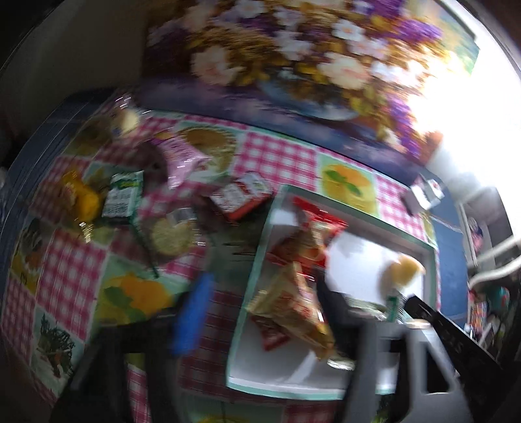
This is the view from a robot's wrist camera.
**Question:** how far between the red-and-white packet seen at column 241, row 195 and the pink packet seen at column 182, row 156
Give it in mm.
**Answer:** 91

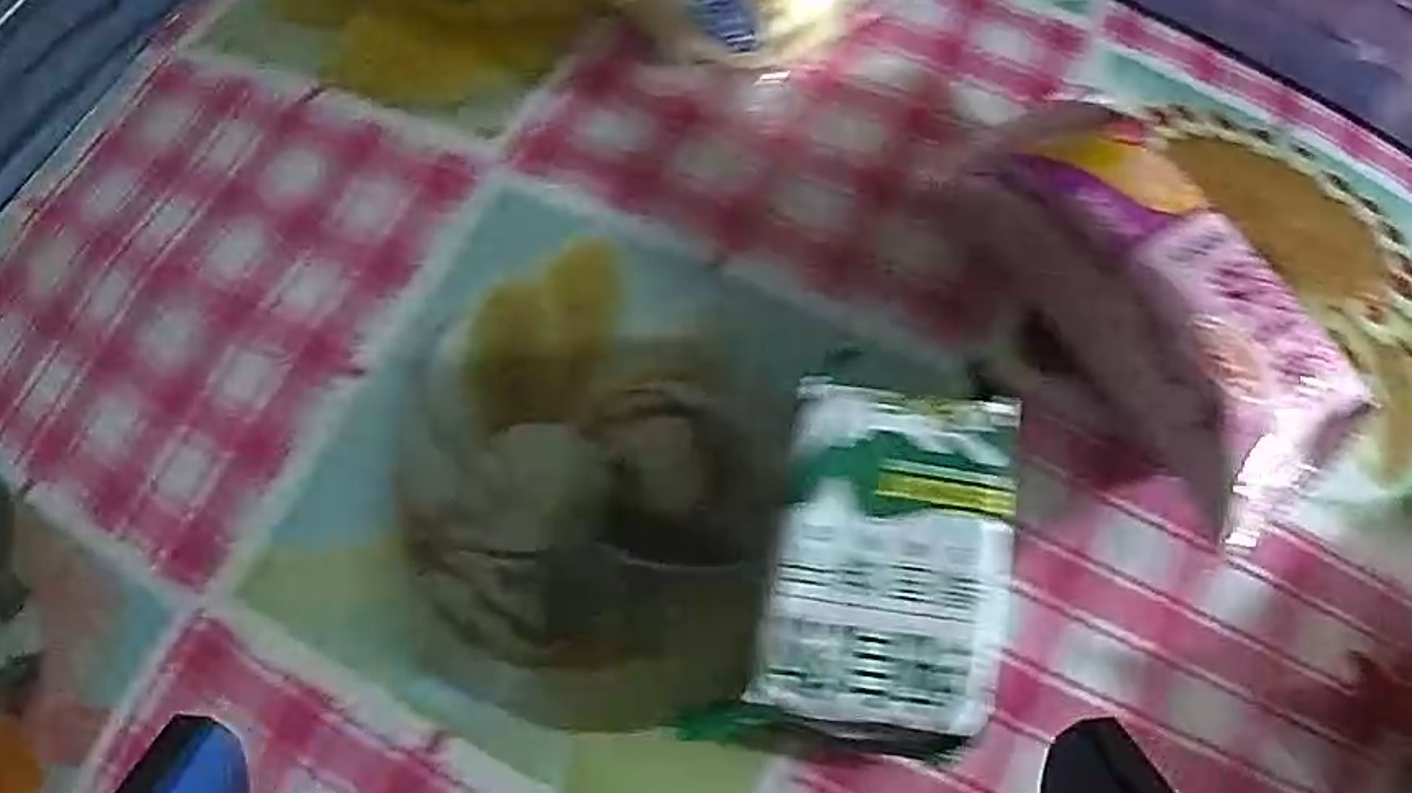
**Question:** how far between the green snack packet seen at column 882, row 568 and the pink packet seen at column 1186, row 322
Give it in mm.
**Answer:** 78

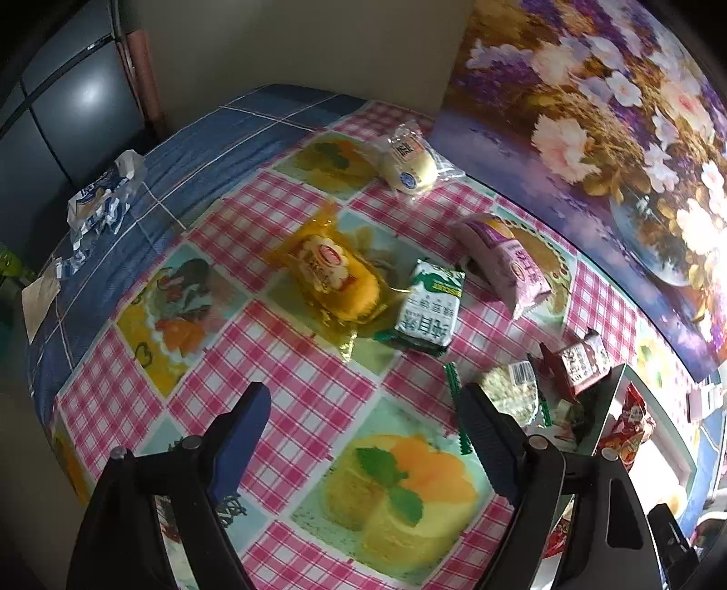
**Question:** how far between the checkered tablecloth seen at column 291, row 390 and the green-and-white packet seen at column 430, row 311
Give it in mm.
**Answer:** 114

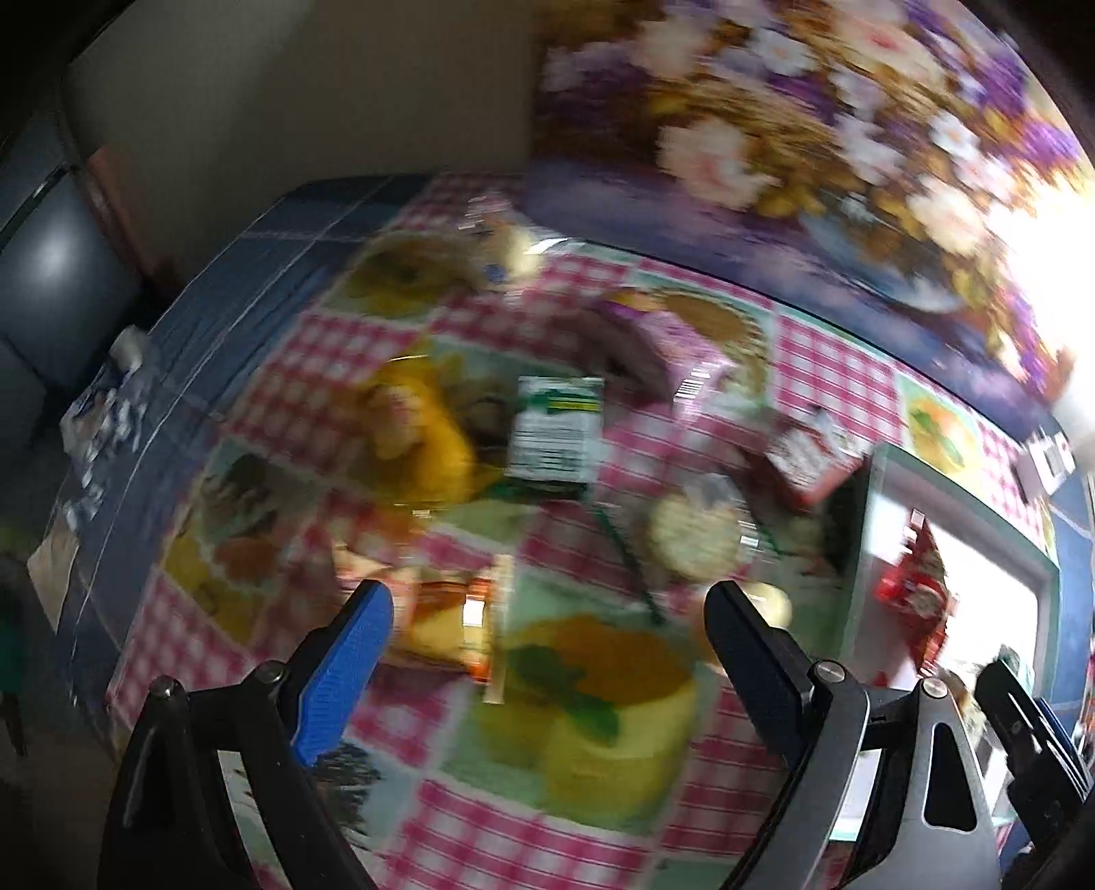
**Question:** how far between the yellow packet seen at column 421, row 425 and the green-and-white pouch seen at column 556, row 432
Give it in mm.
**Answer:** 68

